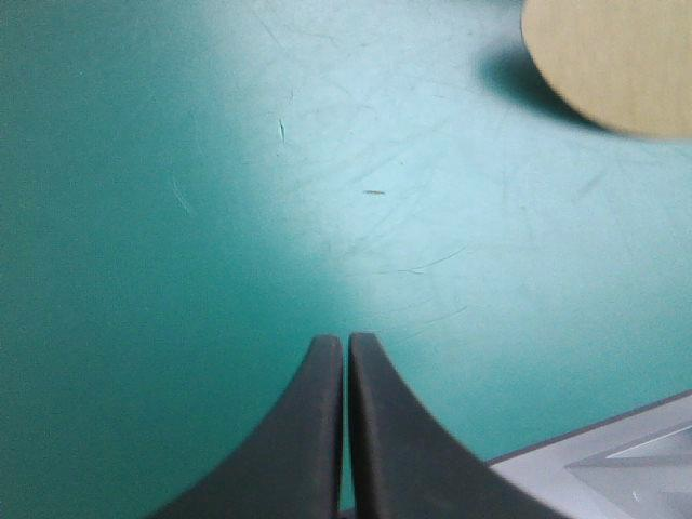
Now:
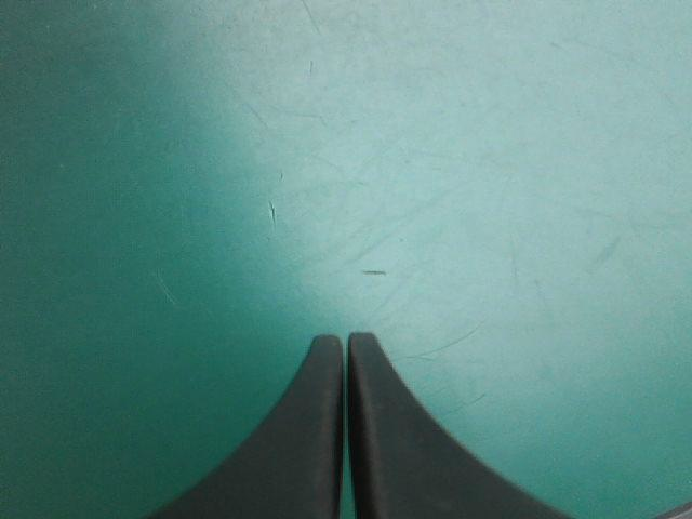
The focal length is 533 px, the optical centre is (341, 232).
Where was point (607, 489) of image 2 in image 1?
[567, 391]
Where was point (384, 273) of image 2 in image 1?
[383, 193]
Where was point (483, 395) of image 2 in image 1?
[466, 306]
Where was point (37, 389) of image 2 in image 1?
[62, 281]
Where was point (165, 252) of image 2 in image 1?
[180, 162]
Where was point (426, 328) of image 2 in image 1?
[419, 245]
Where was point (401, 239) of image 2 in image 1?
[402, 162]
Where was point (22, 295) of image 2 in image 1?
[46, 195]
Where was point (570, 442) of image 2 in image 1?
[539, 351]
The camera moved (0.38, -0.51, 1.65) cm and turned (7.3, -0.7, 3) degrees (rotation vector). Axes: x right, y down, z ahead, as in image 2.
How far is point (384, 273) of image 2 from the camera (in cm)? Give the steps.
Same point in image 1: (383, 193)
Lens distortion: small
Corrected for the turn = (383, 193) rotated by (-7.3, 0.7, -3) degrees = (389, 259)
Parallax in y = 259 - 273 = -14 px
Pixels from centre = 259 - 232 = 27 px
Depth = (focal length * move down - pixels from centre * move ahead) / parallax = (533 * (-0.51) - 27 * 1.65) / (-14) = (-271.83 - 44.55) / (-14) = -316.38 / (-14) = 22.6 cm
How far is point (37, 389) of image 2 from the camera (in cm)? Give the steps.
Same point in image 1: (62, 281)
Lens distortion: small
Corrected for the turn = (62, 281) rotated by (-7.3, 0.7, -3) degrees = (69, 365)
Parallax in x = 69 - 37 = 32 px
Pixels from centre = 69 - 341 = -272 px
Depth = (focal length * move right - pixels from centre * move ahead) / parallax = (533 * 0.38 - (-272) * 1.65) / 32 = (202.54 - (-448.8)) / 32 = 651.34 / 32 = 20.4 cm
